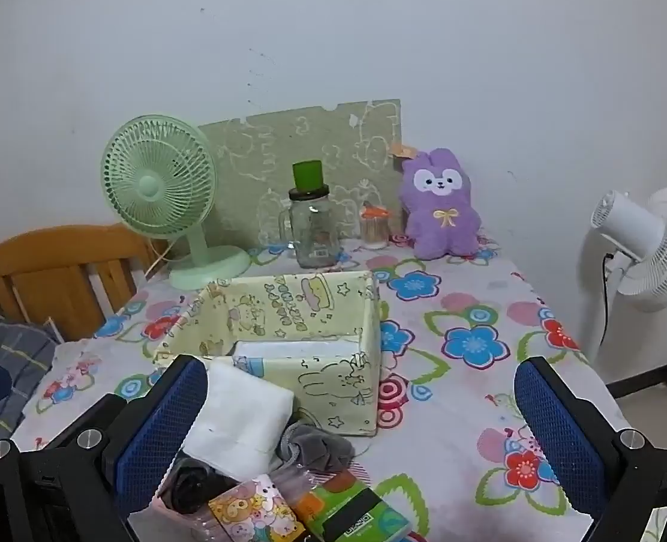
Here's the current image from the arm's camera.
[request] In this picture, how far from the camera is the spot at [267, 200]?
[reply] 77.1 centimeters
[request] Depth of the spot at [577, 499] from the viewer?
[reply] 5.9 centimeters
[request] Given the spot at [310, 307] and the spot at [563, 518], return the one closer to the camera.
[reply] The spot at [563, 518]
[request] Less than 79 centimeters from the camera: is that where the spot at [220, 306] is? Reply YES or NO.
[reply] YES
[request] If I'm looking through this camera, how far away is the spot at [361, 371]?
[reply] 27.6 centimeters
